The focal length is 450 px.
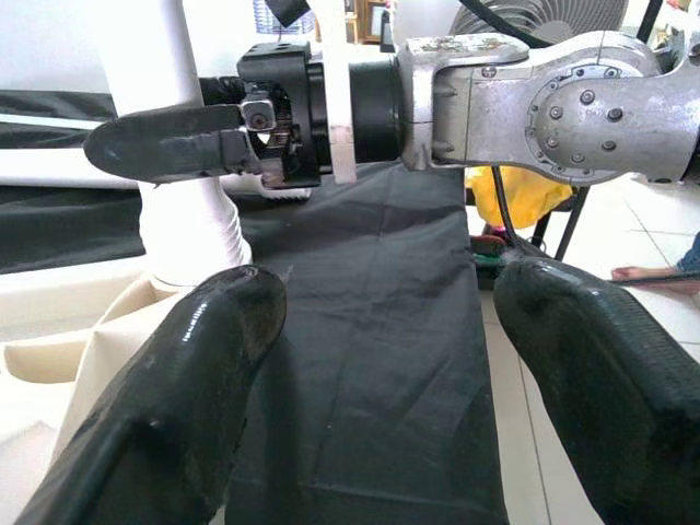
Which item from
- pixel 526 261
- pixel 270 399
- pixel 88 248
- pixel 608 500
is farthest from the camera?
pixel 88 248

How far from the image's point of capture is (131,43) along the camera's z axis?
0.688 ft

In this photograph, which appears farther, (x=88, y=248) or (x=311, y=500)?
(x=88, y=248)

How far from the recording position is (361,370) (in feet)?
0.853

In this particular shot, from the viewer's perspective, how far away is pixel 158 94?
0.715ft

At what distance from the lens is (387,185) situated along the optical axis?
0.447 meters

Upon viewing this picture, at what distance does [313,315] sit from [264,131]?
136mm

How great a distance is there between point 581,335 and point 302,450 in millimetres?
182

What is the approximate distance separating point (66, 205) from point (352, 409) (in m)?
0.324

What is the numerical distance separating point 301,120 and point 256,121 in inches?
0.79

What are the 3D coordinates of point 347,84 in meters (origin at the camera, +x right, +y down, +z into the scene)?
(-0.005, -0.076, 0.191)

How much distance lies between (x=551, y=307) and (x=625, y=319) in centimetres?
1.5

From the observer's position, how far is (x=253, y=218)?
387mm

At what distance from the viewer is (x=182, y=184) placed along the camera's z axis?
235 mm

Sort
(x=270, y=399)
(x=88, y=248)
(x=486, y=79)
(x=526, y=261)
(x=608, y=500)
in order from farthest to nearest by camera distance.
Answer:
(x=88, y=248), (x=270, y=399), (x=486, y=79), (x=526, y=261), (x=608, y=500)

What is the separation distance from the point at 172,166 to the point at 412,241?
0.694 ft

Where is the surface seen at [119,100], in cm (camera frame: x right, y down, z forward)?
(-12.2, -8.1, 22.4)

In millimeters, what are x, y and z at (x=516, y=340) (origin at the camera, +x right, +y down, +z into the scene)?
(34, 18, 96)

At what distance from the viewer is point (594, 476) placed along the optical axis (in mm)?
69

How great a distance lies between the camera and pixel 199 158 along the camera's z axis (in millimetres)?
210

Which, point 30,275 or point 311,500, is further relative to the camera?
point 30,275

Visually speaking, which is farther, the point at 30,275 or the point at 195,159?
the point at 30,275

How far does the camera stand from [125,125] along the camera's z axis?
21.1cm
